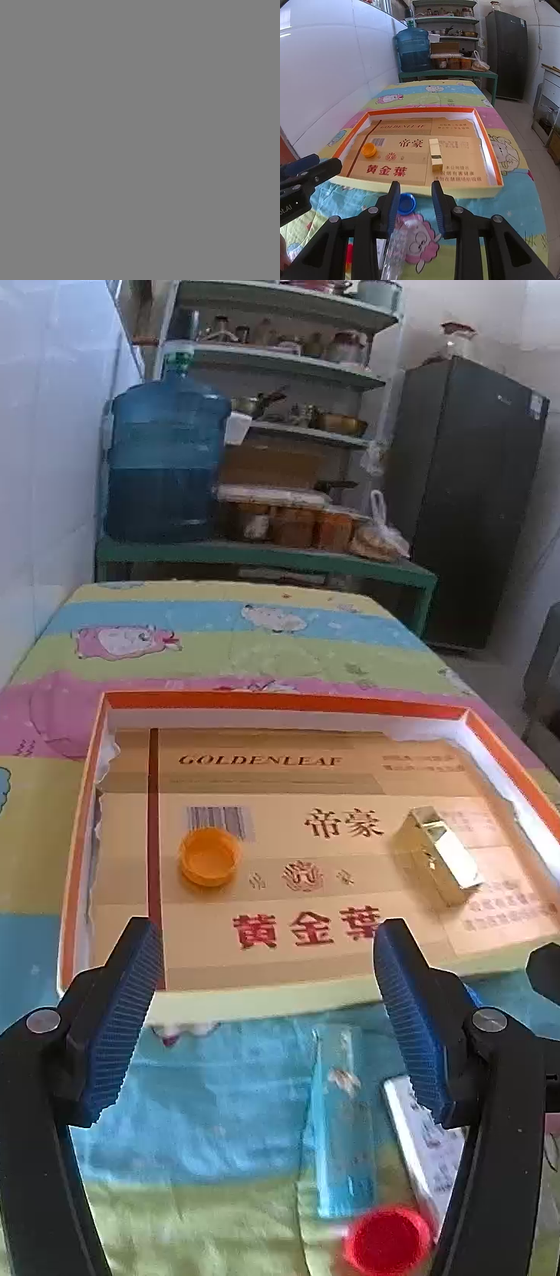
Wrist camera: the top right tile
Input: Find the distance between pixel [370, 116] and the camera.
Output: approximately 36.7 cm
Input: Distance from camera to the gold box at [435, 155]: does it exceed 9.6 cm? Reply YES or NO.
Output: YES
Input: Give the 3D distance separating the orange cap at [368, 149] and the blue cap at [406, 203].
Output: approximately 14.0 cm
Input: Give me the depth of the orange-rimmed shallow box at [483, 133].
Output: approximately 24.6 cm
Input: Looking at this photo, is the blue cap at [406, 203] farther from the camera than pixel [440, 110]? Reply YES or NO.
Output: NO
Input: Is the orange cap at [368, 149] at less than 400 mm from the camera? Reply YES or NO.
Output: YES
